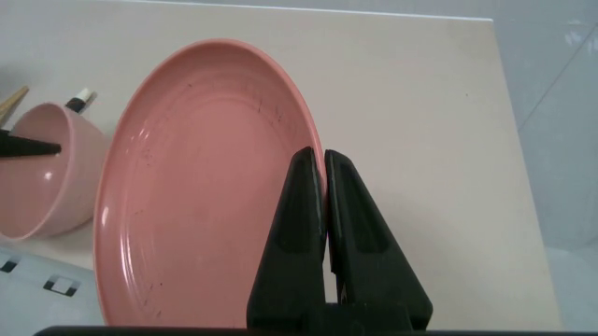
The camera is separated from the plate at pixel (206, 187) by 180 mm.
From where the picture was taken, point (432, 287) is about 316 mm away.
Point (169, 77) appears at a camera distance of 182 mm.
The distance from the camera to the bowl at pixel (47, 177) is 382 mm.
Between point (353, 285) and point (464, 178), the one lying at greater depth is point (464, 178).
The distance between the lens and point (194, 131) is 189 mm.
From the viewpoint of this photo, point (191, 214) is 183 mm away.
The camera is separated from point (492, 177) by 394 mm.
